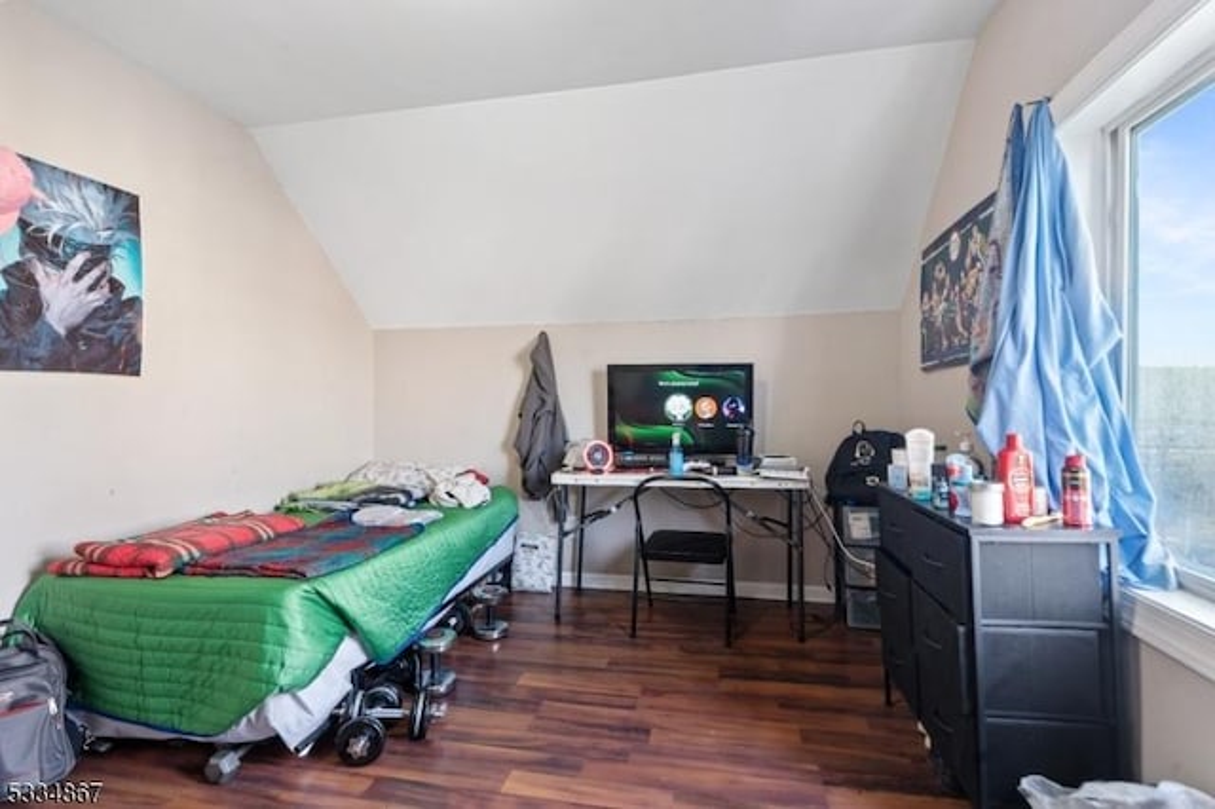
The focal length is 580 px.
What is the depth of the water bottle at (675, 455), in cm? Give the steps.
Opposite edges: (676, 429), (676, 476)
Actual size ≈ 26.5 cm
Apparent size = 476 - 429 = 47 px
Depth = focal length × actual size / apparent size = 580 × 26.5 / 47 = 327.0 cm
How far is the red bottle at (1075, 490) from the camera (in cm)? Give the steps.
Opposite edges: (1077, 452), (1077, 528)
Actual size ≈ 18.6 cm
Apparent size = 528 - 452 = 76 px
Depth = focal length × actual size / apparent size = 580 × 18.6 / 76 = 141.9 cm
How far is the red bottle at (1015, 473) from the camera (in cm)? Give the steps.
Opposite edges: (1011, 432), (1020, 524)
Actual size ≈ 23.7 cm
Apparent size = √((1020 - 1011)² + (524 - 432)²) = 92 px
Depth = focal length × actual size / apparent size = 580 × 23.7 / 92 = 149.4 cm
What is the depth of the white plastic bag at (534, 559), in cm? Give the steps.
Opposite edges: (534, 534), (534, 592)
Actual size ≈ 36.6 cm
Apparent size = 592 - 534 = 58 px
Depth = focal length × actual size / apparent size = 580 × 36.6 / 58 = 366.0 cm
